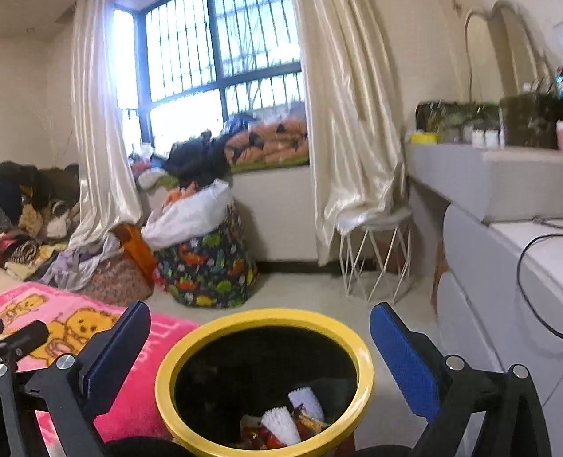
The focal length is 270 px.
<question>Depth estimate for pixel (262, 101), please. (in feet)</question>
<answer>7.1</answer>
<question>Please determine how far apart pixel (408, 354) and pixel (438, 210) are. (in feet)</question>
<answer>4.7</answer>
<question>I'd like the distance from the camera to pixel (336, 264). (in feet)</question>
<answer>5.1</answer>
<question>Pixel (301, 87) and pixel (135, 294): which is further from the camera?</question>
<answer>pixel (301, 87)</answer>
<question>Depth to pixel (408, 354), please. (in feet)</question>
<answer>0.3</answer>
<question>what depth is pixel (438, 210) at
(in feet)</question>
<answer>4.2</answer>
